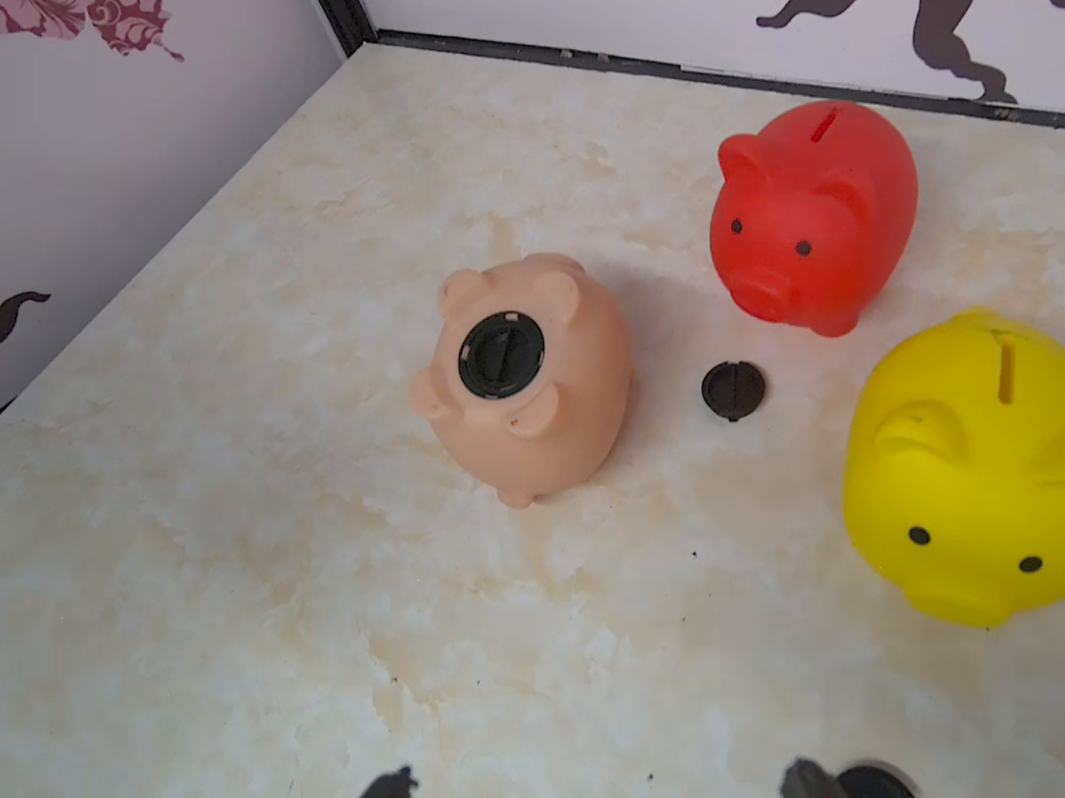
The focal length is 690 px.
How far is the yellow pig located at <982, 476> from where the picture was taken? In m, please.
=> Approximately 0.243 meters.
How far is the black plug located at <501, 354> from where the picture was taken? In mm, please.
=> Approximately 332 millimeters.
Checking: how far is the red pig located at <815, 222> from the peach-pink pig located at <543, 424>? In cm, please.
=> Approximately 16.2 centimeters.
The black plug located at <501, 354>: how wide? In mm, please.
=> Approximately 42 millimeters.
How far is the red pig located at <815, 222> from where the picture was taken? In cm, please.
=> Approximately 33.5 centimeters.
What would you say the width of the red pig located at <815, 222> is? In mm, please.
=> Approximately 101 millimeters.
